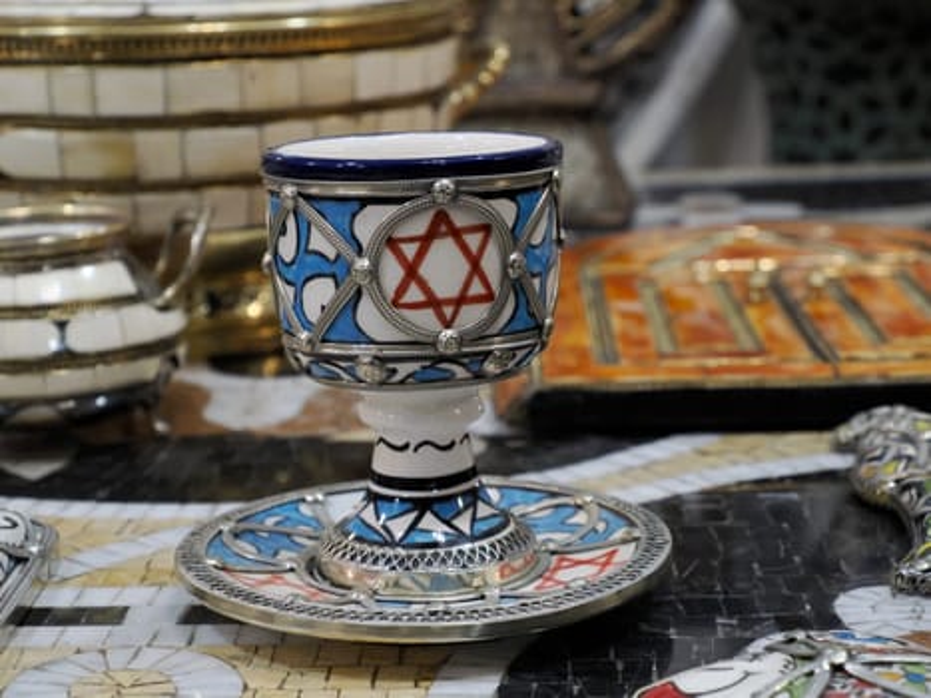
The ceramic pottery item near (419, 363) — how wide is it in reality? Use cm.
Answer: about 14.0 cm
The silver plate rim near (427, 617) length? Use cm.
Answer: about 12.8 cm
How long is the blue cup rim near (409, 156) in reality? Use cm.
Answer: about 8.3 cm
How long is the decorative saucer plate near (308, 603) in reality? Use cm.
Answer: about 13.8 cm
